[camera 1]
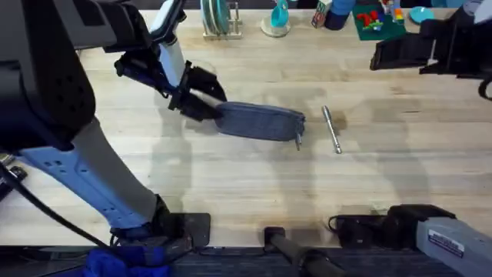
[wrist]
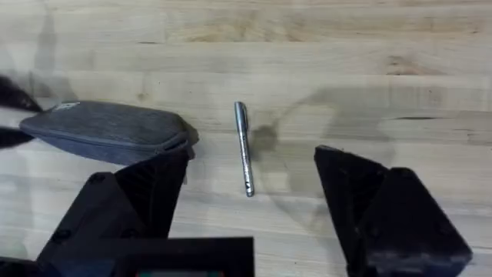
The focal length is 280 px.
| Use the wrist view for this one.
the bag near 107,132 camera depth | 37 cm |
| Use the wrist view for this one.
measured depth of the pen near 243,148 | 42 cm |
